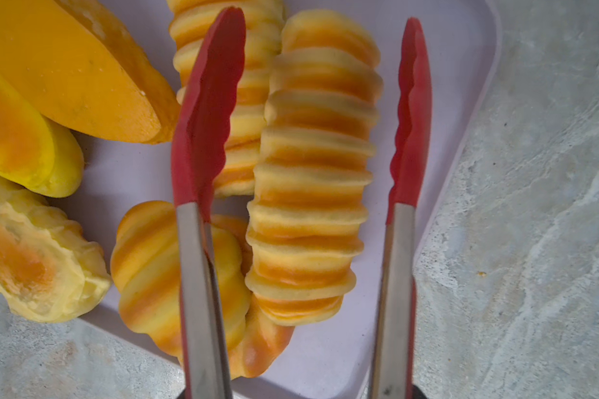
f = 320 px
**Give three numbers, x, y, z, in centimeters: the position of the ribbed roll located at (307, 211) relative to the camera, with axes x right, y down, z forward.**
0.4, -0.3, 15.4

